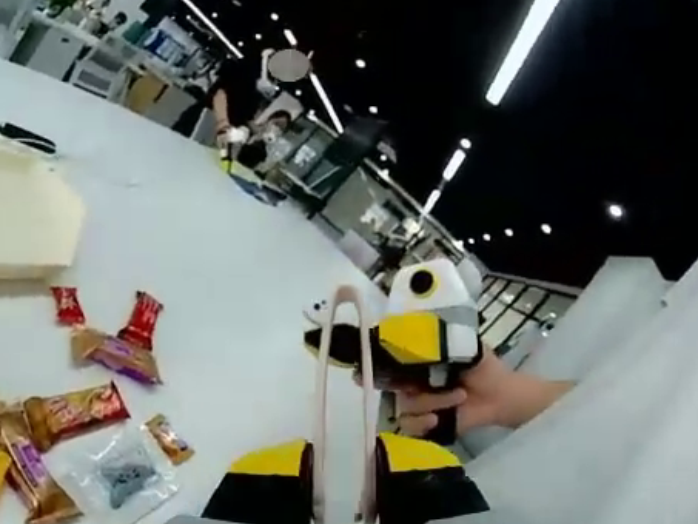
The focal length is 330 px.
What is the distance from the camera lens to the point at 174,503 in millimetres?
154

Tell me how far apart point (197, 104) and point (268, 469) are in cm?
166.7

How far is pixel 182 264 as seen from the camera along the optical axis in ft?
1.42

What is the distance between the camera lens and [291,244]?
1076 millimetres

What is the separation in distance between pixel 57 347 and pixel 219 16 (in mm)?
5757

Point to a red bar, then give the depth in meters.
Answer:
(140,319), 0.264 meters

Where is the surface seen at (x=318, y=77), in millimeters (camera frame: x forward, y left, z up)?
(5135, 511, 3276)

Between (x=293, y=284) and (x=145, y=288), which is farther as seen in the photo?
(x=293, y=284)

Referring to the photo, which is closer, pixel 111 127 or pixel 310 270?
pixel 111 127

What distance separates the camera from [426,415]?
23.7cm

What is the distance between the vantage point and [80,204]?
272 millimetres

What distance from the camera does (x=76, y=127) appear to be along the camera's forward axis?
1.476 ft

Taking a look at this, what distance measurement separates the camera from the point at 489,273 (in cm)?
575.8

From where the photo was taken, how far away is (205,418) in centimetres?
24.8

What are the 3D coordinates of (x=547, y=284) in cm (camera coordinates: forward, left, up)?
(469.3, -329.3, -31.0)

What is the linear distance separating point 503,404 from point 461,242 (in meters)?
6.01

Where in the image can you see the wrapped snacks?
[37,427]

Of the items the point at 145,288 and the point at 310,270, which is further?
the point at 310,270

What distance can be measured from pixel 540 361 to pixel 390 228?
3794 millimetres
